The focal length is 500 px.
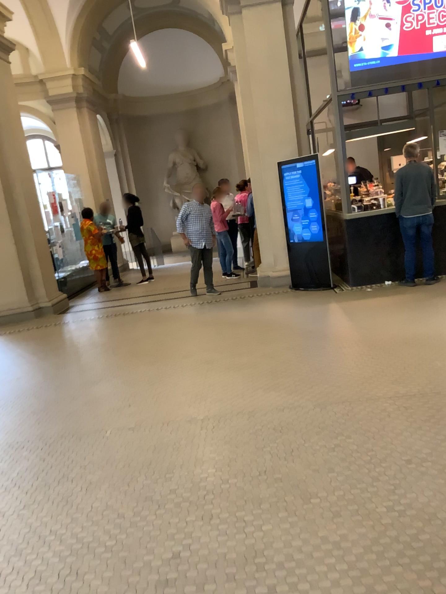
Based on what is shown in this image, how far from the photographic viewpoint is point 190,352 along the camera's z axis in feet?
15.9

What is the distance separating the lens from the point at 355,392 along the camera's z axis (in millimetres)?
3430

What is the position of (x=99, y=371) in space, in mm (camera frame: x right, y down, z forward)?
(-1161, 713, 4680)

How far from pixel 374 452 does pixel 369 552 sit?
74 centimetres

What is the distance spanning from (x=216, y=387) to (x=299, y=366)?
718mm

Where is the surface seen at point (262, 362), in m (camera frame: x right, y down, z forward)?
(0.33, 0.58, 4.30)

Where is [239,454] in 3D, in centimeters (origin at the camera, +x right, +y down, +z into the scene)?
(9, 90, 283)

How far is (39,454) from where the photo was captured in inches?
125

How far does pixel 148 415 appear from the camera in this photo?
355cm

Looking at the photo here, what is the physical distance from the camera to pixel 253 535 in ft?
7.06

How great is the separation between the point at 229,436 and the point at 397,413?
103cm

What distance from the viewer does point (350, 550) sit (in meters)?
1.99

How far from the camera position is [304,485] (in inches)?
96.7

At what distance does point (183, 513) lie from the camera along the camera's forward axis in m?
2.38

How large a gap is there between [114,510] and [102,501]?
12cm

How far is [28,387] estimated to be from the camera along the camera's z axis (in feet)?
14.7

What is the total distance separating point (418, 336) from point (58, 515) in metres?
3.18
